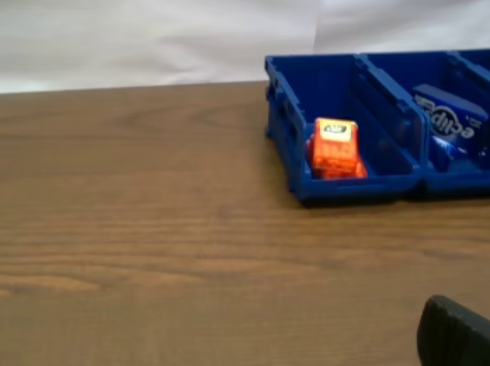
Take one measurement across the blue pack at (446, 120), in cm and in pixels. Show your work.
True size: about 4.0 cm
Edges: (439, 136), (458, 97)
Size in the image = sqrt((458 - 439)^2 + (136 - 97)^2) = 43 px
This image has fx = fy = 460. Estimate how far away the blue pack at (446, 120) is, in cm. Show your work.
Distance = focal length * true size / size in the image = 460 * 4.0 / 43 = 42.8 cm
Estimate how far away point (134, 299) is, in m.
0.311
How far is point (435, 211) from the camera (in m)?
0.383
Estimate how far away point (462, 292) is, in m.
0.309
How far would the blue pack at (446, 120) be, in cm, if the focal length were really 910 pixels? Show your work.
Distance = focal length * true size / size in the image = 910 * 4.0 / 43 = 84.7 cm
